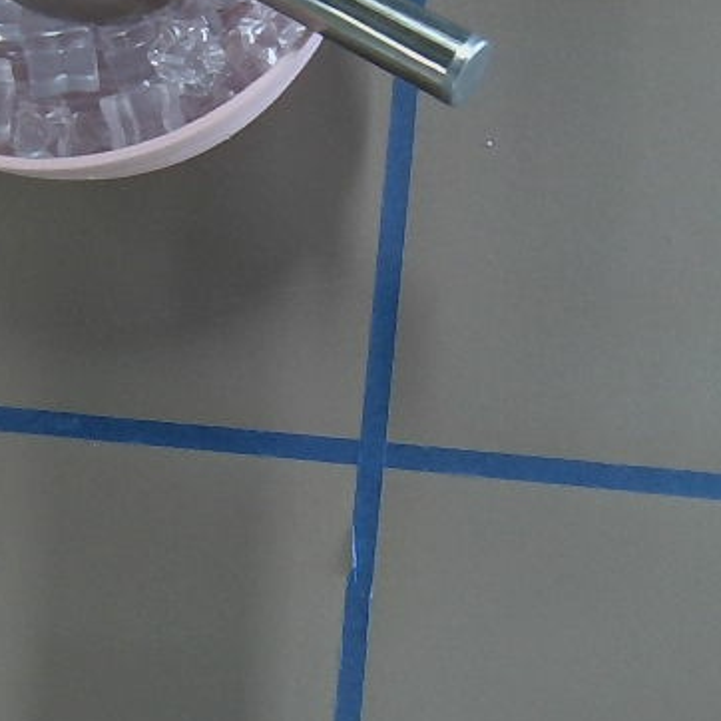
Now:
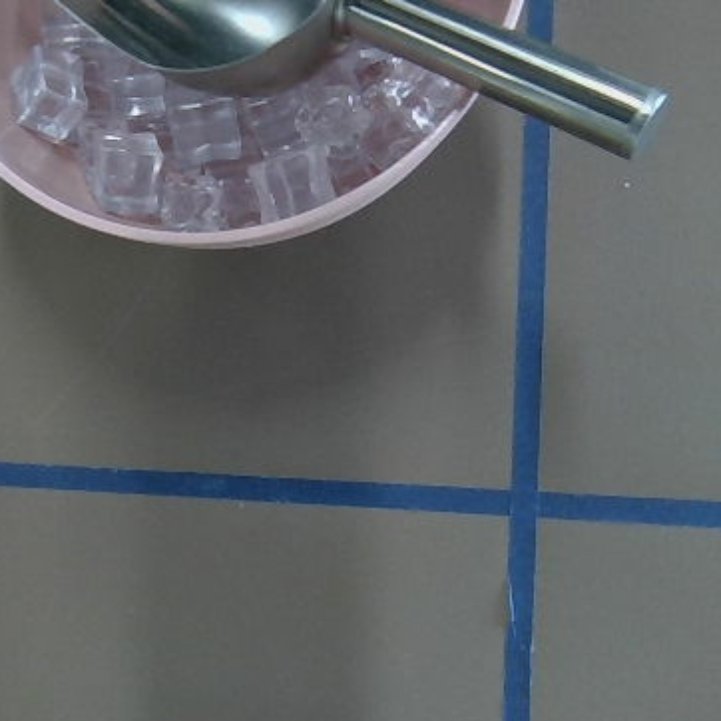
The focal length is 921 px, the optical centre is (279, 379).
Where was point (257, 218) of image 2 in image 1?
[109, 150]
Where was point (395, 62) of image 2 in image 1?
[253, 2]
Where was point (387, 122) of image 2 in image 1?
[242, 60]
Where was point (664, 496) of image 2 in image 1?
[506, 452]
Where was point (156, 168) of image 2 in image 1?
[8, 95]
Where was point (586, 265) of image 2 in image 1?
[445, 222]
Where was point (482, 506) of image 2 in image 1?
[332, 455]
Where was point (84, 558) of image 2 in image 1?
out of view
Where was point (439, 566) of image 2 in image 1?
[285, 512]
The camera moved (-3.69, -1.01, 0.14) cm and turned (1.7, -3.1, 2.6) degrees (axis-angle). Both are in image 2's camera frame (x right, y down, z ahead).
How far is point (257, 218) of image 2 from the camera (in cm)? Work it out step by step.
Same point in image 1: (109, 150)
Lens distortion: small
With the camera's turn undone = (109, 150) rotated by (-1.7, 3.1, -2.6) degrees = (152, 187)
Shift in x = 152 − 257 = -105 px
Pixels from centre = 152 − 279 = -127 px
Depth = (focal length × move right − pixels from centre × move ahead) / shift = (921 × (-3.69) − (-127) × 0.14) / (-105) = (-3398.49 − (-17.78)) / (-105) = -3380.71 / (-105) = 32.2 cm
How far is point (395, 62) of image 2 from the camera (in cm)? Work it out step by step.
Same point in image 1: (253, 2)
Lens distortion: small
With the camera's turn undone = (253, 2) rotated by (-1.7, 3.1, -2.6) degrees = (287, 34)
Shift in x = 287 − 395 = -108 px
Pixels from centre = 287 − 279 = 8 px
Depth = (focal length × move right − pixels from centre × move ahead) / shift = (921 × (-3.69) − 8 × 0.14) / (-108) = (-3398.49 − 1.12) / (-108) = -3399.61 / (-108) = 31.5 cm
